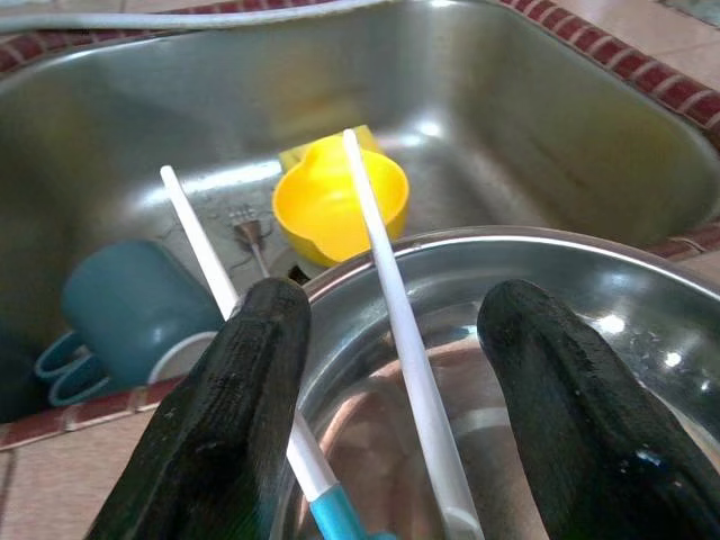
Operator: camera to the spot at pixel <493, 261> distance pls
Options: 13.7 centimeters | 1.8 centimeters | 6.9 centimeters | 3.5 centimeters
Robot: 13.7 centimeters
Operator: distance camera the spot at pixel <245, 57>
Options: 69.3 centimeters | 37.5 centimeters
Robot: 37.5 centimeters
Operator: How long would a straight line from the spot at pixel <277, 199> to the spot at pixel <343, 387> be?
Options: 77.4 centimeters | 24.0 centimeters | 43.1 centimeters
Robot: 24.0 centimeters
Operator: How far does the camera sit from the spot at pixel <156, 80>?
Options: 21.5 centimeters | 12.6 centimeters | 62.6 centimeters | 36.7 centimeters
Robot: 36.7 centimeters
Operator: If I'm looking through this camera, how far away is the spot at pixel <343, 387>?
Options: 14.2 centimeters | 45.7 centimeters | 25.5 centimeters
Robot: 14.2 centimeters
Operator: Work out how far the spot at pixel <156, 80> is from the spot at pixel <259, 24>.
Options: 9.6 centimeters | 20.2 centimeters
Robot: 9.6 centimeters
